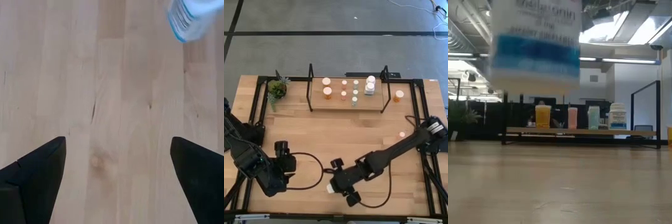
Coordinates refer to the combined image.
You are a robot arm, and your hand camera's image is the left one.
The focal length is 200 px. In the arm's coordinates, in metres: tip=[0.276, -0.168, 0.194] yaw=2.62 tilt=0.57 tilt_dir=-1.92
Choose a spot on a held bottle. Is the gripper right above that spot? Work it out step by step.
Held bottle: at (191, 15)
Where the gripper would land: (121, 154)
Error right in the image ≈ 0.077 m
Error up in the image ≈ 0.140 m
Image right, in the arm's axes = (cos(yaw), sin(yaw)) = (cos(2.62), sin(2.62)) = (-0.867, 0.498)
Image up, in the arm's axes = (-sin(yaw), cos(yaw)) = (-0.498, -0.867)
Move = error right × image right + error up × image up = 0.077 × (-0.867, 0.498) + 0.140 × (-0.498, -0.867) = (-0.136, -0.083) m
Target = tip + move = (0.276, -0.168) + (-0.136, -0.083) = (0.140, -0.251) m
Length of the move = √((-0.136)² + (-0.083)²) = 0.159 m
Lined up (within 0.02 m)? 0.159 ≥ 0.02, so no
